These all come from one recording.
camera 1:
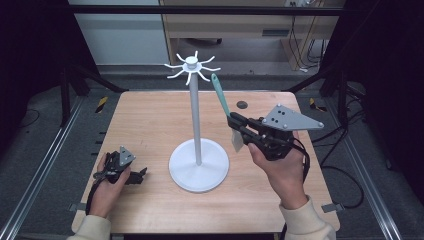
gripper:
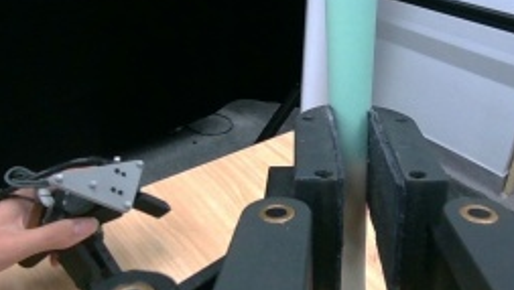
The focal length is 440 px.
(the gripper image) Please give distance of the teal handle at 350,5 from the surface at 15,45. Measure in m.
roughly 1.531 meters

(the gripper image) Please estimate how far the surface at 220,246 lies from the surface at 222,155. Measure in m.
Estimated: 1.348 meters.

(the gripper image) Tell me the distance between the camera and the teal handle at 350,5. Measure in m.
Estimated at 0.083 meters.

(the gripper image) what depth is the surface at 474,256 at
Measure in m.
0.058 meters, roughly.

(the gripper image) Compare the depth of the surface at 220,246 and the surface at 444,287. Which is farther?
It's the surface at 220,246.

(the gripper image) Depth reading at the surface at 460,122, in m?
The camera is 1.618 meters from the surface at 460,122.

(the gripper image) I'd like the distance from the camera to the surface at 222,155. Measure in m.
1.883 meters or so.

